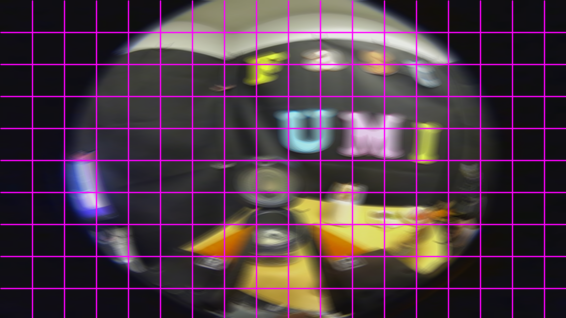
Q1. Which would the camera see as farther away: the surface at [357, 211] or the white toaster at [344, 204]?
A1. the surface at [357, 211]

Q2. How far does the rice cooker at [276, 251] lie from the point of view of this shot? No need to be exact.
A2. 33 cm

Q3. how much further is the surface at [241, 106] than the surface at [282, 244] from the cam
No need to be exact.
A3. 67 cm

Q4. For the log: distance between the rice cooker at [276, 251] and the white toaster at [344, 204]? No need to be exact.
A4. 38 cm

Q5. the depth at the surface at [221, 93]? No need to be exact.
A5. 100 cm

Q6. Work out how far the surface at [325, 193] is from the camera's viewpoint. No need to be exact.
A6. 95 cm

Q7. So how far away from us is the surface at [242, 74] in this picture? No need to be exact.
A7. 96 cm

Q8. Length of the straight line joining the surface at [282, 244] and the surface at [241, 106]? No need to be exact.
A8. 108 cm

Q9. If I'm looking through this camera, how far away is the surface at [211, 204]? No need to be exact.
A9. 97 cm

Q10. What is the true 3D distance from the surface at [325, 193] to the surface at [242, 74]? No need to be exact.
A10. 127 cm

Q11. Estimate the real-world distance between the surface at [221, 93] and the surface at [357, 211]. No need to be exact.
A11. 140 cm

